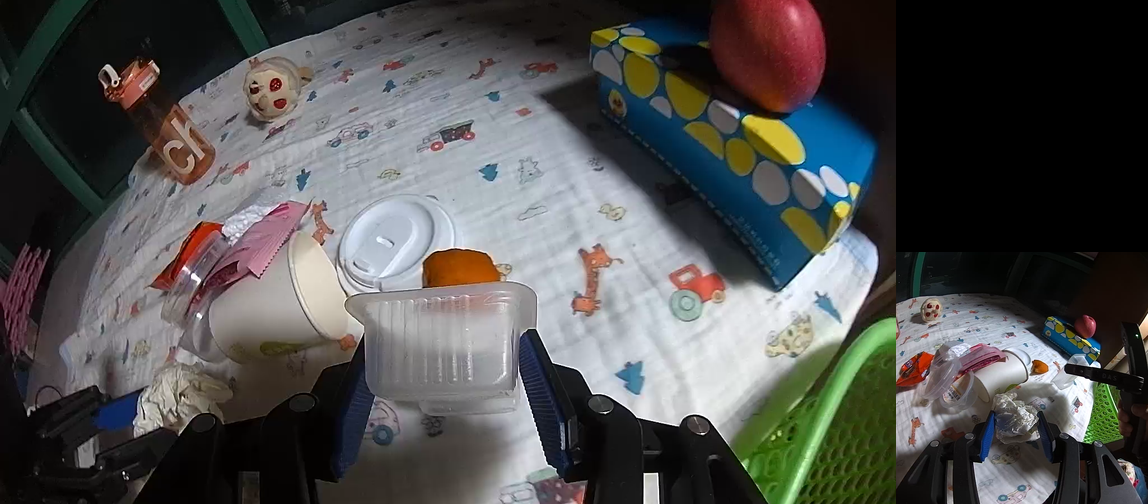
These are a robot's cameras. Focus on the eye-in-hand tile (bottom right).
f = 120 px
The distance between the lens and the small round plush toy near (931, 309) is 24cm.
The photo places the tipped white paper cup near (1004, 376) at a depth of 18cm.
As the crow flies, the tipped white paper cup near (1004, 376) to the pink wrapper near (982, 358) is 4cm.
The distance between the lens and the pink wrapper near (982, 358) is 18cm.
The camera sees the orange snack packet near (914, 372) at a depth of 13cm.
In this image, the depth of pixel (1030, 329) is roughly 45cm.
